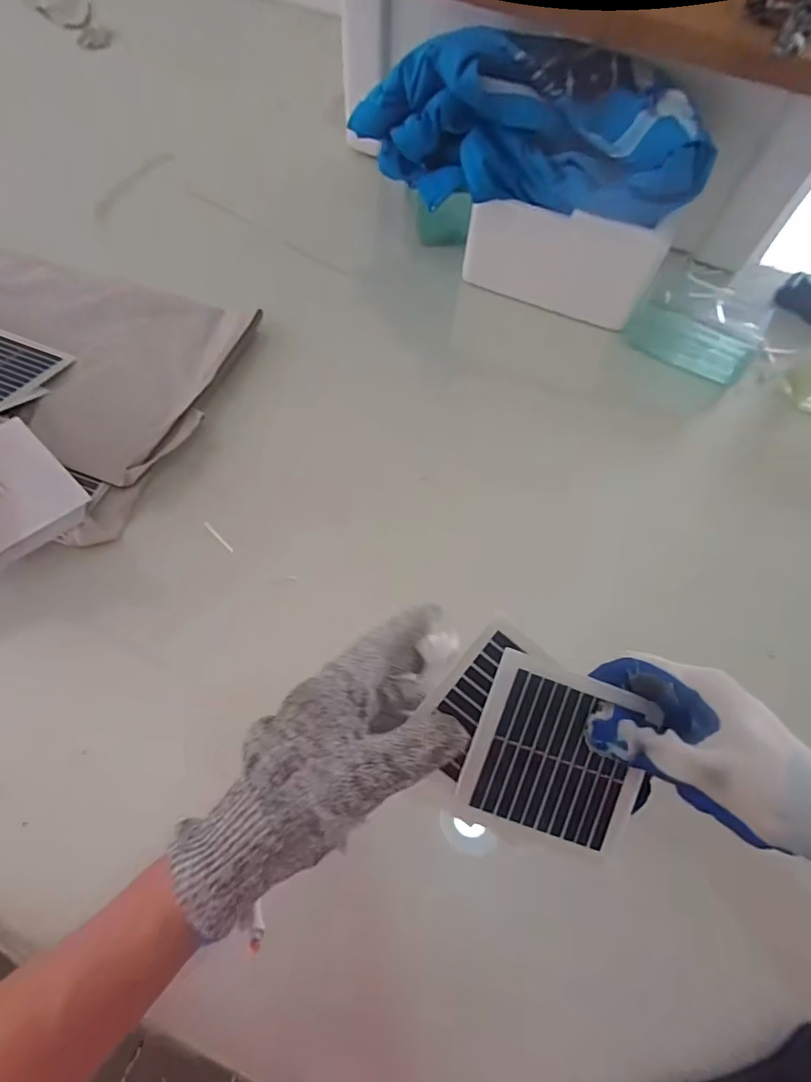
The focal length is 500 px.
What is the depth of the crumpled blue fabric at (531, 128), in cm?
50.0
